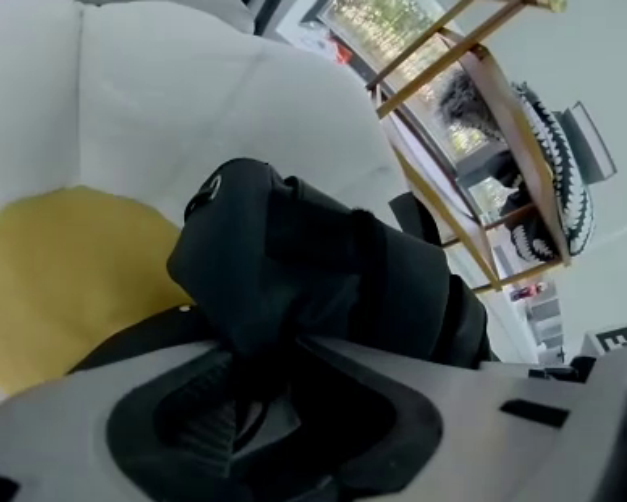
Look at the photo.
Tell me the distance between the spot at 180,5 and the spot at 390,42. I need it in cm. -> 95.3 cm
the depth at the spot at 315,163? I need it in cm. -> 34.7 cm
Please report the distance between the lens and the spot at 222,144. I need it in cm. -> 30.2 cm
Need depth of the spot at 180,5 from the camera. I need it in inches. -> 6.6 in
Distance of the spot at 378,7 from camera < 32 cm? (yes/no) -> no
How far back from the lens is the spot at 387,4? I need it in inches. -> 26.5 in
